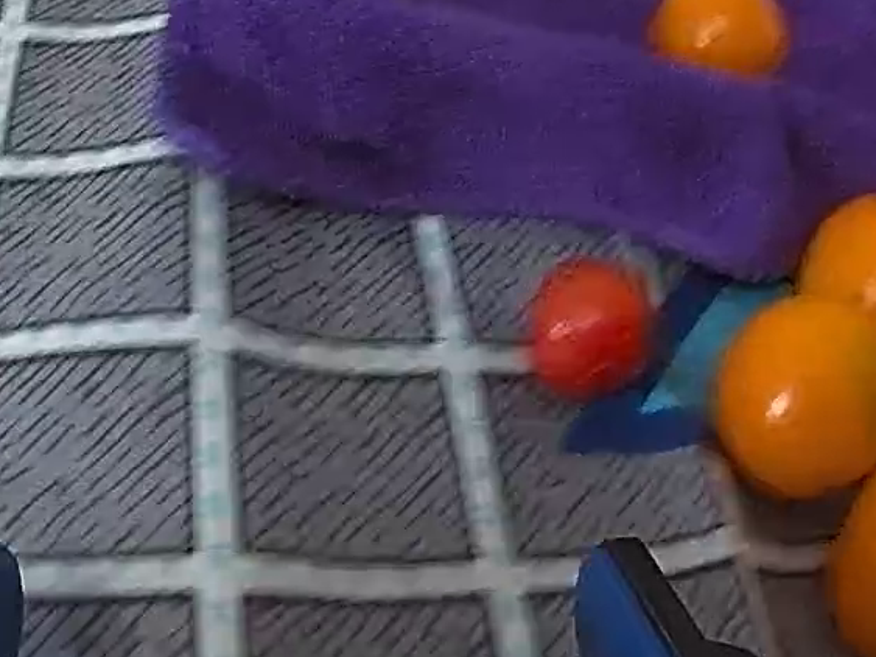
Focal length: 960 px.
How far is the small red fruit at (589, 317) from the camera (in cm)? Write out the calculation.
Actual span ≈ 2.3 cm
Opposite edges: (589, 257), (589, 397)
Apparent span = 397 − 257 = 140 px
Depth = focal length × actual span / apparent span = 960 × 2.3 / 140 = 15.8 cm
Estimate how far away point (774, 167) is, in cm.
15.6
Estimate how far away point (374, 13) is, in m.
0.153
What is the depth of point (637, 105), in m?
0.156
